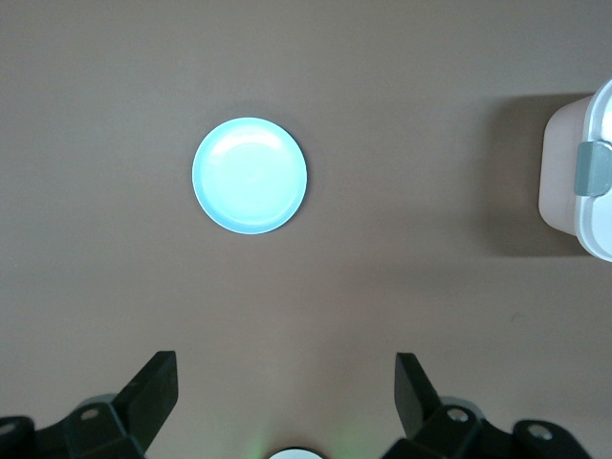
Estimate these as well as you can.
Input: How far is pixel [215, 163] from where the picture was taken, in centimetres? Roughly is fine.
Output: 61 centimetres
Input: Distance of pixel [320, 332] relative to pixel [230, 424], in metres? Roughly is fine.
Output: 0.26 metres
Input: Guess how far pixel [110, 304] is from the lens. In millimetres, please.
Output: 666 millimetres
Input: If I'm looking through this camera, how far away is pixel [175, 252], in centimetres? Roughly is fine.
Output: 64 centimetres
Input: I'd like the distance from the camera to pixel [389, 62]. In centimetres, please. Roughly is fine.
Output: 57 centimetres
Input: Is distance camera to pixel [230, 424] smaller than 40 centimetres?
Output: No
